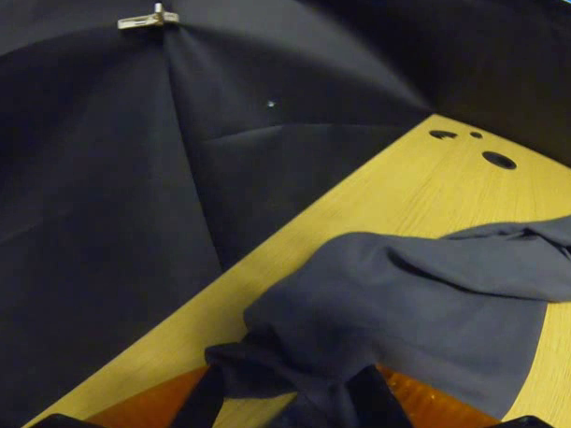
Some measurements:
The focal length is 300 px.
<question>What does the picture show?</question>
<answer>It shows a robot gripper at a dark grey piece of fabric on a yellowish wooden table with a black backdrop.</answer>
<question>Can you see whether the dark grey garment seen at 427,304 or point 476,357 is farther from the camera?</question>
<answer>the dark grey garment seen at 427,304</answer>
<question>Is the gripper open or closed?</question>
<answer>The gripper looks closed or nearly closed, with its fingertips close together at the cloth.</answer>
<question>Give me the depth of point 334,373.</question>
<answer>12.7cm</answer>
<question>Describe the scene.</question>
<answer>A dark grey cloth lies crumpled and partly folded on a light wooden table. Black sheeting hangs behind the table, with a metal clip near the top. Orange and black gripper parts show at the bottom edge, against the cloth.</answer>
